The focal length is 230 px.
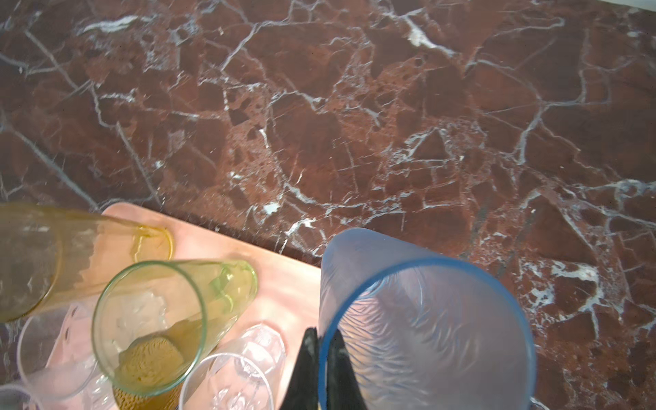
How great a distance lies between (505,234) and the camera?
28.1 centimetres

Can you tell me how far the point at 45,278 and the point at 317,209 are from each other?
0.790 feet

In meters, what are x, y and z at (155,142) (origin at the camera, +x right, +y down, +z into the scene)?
(-0.232, -0.085, 0.331)

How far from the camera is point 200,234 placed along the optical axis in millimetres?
307

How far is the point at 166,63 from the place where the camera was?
34.2cm

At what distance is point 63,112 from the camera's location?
1.141 feet

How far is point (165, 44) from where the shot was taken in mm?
346

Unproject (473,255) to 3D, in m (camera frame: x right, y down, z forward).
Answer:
(0.188, 0.055, 0.282)

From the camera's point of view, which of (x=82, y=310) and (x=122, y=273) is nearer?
(x=122, y=273)

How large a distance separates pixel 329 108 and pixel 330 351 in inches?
11.49

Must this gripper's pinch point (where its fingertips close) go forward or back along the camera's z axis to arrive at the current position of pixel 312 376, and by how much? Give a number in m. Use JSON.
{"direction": "back", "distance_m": 0.025}

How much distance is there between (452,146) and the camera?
29.7 cm

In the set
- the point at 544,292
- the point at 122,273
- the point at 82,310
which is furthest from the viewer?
the point at 82,310

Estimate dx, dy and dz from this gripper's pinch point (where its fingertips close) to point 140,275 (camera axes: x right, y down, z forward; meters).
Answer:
(-0.133, -0.002, 0.080)

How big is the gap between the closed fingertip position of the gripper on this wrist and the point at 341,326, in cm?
5.8

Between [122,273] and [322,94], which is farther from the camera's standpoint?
[322,94]

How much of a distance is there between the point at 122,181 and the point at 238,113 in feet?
0.614

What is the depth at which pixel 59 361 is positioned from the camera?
30.3cm

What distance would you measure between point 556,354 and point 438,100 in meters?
0.313

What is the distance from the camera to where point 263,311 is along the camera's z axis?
0.291 m

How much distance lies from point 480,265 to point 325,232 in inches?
7.57

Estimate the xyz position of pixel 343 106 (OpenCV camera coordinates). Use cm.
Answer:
(3.4, -12.7, 31.4)

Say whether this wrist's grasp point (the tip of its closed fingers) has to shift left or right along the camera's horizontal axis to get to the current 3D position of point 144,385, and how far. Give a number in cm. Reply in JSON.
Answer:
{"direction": "left", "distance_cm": 12.0}

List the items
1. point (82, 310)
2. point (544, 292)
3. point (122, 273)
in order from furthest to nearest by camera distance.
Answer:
point (82, 310) → point (544, 292) → point (122, 273)

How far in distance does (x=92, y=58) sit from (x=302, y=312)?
0.471 m

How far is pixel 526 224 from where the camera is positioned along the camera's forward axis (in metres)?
0.281

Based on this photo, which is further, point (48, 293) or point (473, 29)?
point (473, 29)
